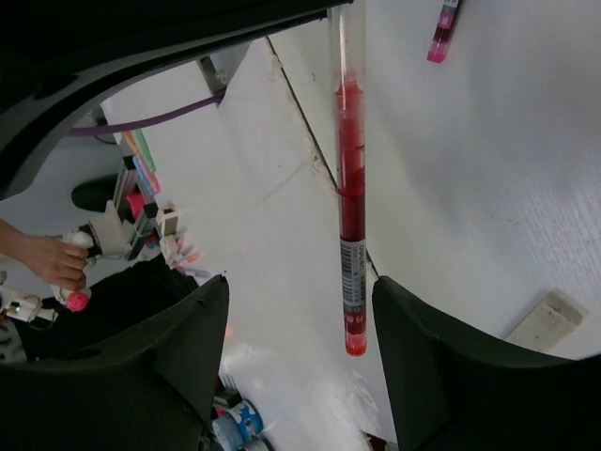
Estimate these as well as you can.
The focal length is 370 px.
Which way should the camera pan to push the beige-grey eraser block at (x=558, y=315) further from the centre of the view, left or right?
left

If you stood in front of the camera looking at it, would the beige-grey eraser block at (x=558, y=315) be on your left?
yes

